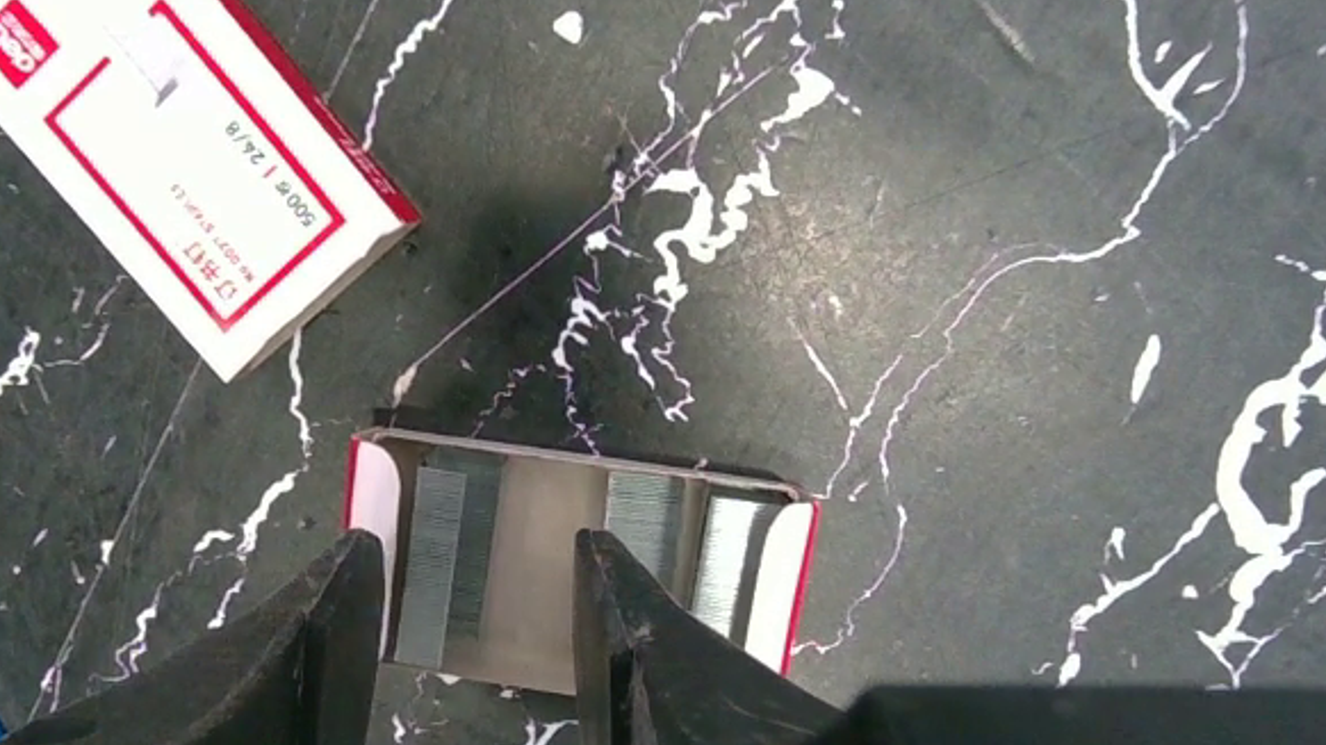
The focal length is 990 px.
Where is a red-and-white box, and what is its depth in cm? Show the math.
Pixel: (101, 42)
Edge pixels: (69, 202), (264, 31)
Span in pixels = √((264 - 69)² + (202 - 31)²) = 259 px
Actual span ≈ 4.0 cm
Depth = focal length · actual span / span in pixels = 990 · 4.0 / 259 = 15.3 cm
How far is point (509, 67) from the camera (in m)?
0.15
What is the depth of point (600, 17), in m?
0.15
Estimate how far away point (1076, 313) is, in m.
0.15
